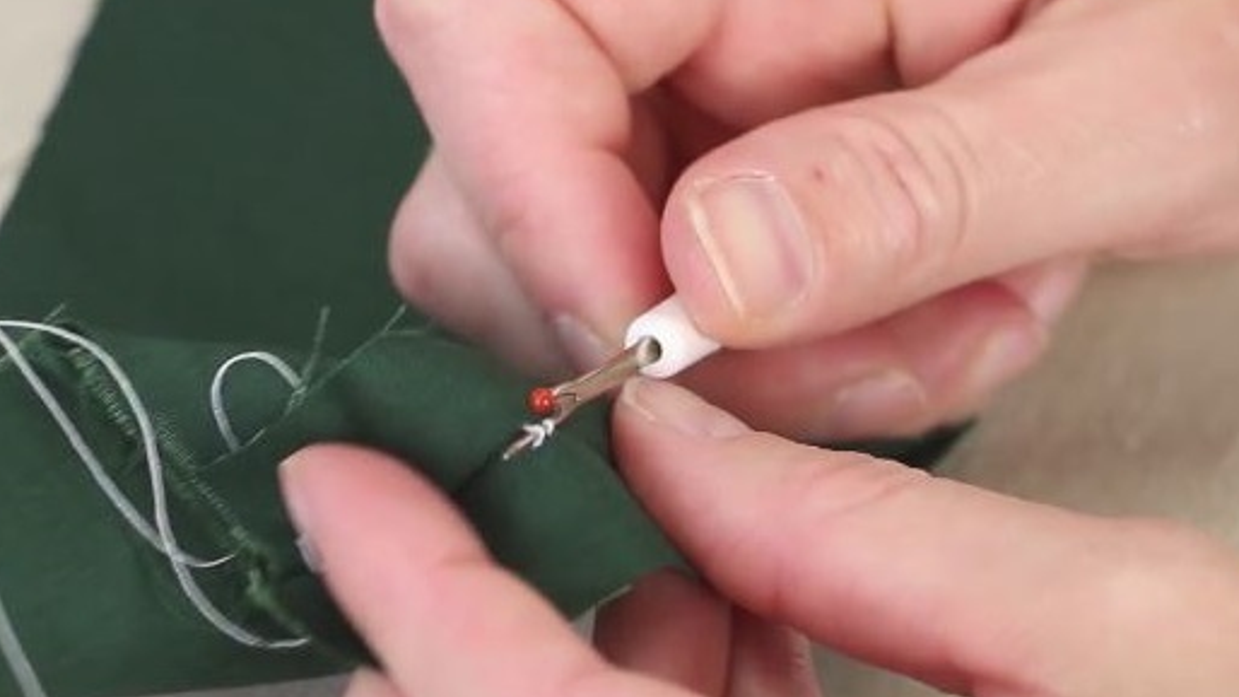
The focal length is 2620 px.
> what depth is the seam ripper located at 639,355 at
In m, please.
0.288
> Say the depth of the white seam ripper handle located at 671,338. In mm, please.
290
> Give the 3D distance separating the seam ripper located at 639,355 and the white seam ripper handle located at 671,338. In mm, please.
4
